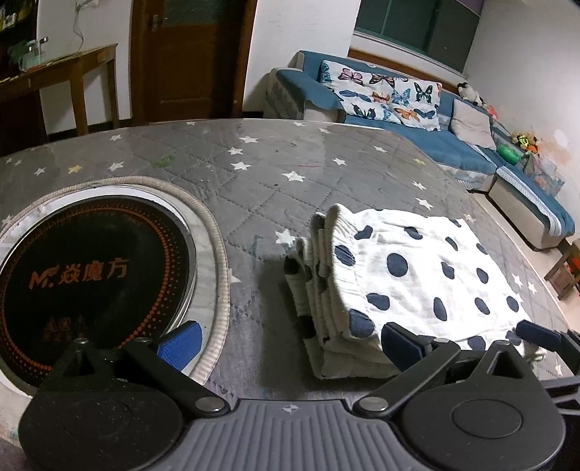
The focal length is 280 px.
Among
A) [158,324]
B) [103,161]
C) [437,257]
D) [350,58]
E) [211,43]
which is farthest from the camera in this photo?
[350,58]

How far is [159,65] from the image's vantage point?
5.905 feet

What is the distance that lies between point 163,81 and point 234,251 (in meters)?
2.35

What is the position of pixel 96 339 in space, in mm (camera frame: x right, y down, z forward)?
(-147, 76, 162)

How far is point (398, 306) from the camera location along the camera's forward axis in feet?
0.59

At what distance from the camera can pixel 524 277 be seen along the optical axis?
0.30 metres

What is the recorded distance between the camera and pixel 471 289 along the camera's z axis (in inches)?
8.75

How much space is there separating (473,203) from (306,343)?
43.3 cm

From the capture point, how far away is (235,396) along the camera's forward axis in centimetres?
15.6

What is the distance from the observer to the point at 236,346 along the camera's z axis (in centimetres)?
18.4

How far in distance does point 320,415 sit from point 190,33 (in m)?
2.50

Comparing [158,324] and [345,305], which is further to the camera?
[158,324]

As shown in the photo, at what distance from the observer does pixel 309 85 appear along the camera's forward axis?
1.43 m

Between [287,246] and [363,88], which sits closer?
[287,246]

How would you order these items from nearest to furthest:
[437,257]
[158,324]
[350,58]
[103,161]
[158,324] < [437,257] < [103,161] < [350,58]

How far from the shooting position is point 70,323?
164mm

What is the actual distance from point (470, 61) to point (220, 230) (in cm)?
412.4

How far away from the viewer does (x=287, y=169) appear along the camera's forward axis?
0.37 metres

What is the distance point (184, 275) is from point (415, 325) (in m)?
0.19

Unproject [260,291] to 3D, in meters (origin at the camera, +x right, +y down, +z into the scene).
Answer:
(-0.024, 0.045, 0.223)

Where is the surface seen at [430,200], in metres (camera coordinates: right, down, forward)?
(0.220, -0.058, 0.395)

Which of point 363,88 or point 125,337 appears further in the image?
point 363,88

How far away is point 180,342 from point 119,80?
2.35 metres
